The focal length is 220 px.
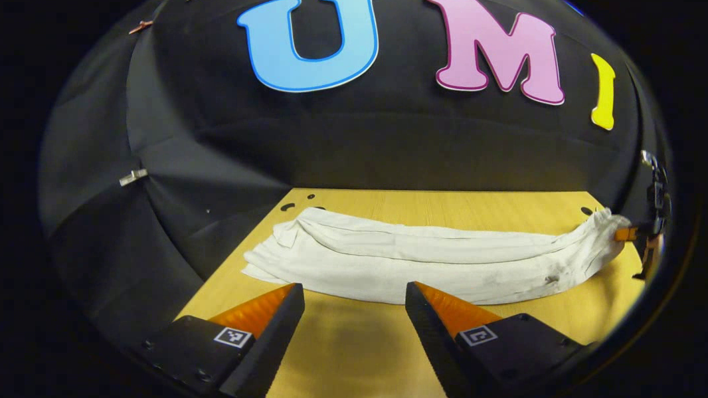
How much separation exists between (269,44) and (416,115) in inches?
14.93

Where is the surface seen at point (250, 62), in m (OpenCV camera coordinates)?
(-0.243, -0.358, 0.354)

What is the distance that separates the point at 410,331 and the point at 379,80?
1.671ft

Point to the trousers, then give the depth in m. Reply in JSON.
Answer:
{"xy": [434, 262], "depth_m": 0.362}

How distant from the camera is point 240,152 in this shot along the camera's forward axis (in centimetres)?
56.2

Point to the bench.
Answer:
(361, 361)

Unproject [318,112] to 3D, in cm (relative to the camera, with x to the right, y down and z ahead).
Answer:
(-8.1, -22.4, 44.5)

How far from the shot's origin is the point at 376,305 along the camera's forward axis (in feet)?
0.984

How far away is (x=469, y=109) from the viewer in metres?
0.375

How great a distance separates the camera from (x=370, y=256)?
0.398 meters

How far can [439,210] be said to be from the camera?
0.520 m

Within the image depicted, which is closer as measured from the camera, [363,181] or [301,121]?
[301,121]

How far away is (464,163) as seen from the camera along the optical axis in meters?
0.489

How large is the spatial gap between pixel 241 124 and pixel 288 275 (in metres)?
0.450

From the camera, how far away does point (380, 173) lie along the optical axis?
0.566m

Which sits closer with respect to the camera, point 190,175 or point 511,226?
point 511,226

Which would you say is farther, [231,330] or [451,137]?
[451,137]

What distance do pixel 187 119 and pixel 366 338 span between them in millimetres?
771

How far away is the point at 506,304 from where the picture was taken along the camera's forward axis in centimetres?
23.7
